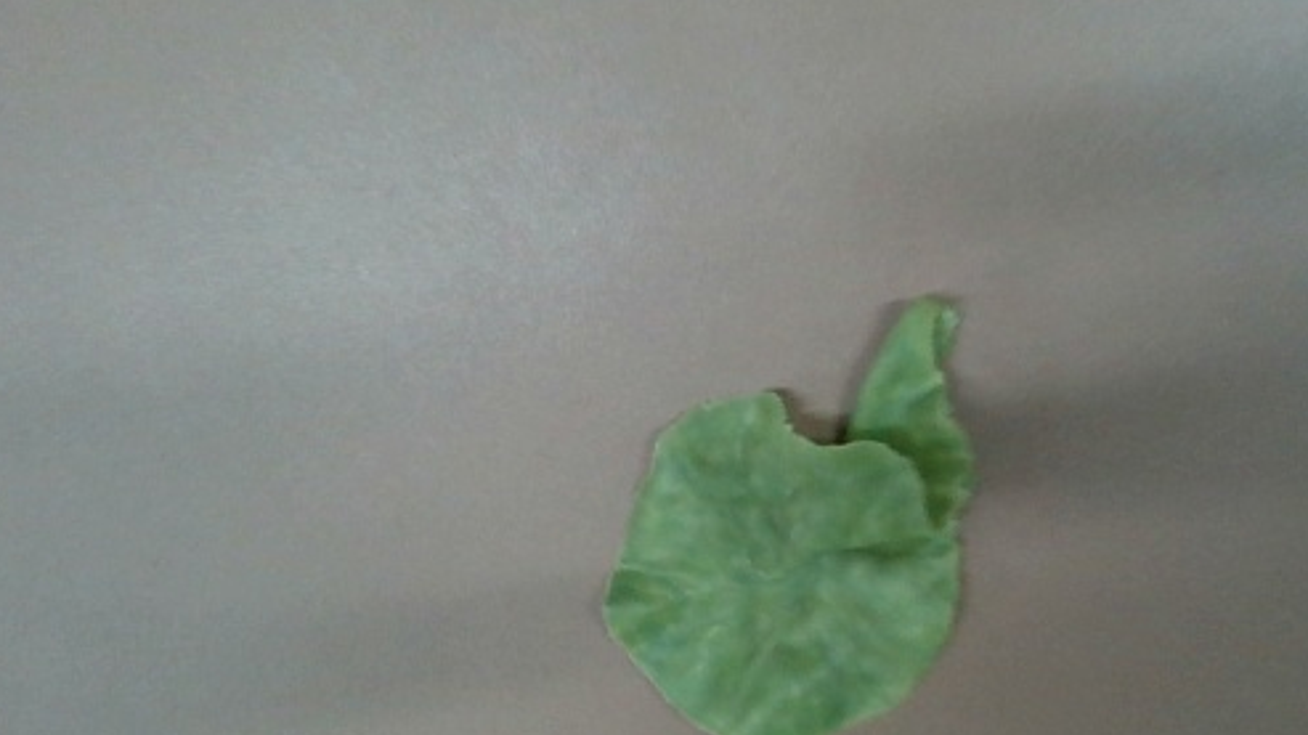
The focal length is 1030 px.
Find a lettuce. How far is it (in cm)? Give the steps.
Position in the image: (789, 585)
Edges: (618, 644), (971, 470)
Span in pixels = sqrt((971 - 618)^2 + (644 - 470)^2) = 394 px
True span: about 12.3 cm
Depth = focal length * true span / span in pixels = 1030 * 12.3 / 394 = 32.2 cm
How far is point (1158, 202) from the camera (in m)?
0.29
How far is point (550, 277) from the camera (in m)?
0.30
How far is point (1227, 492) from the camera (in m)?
0.31
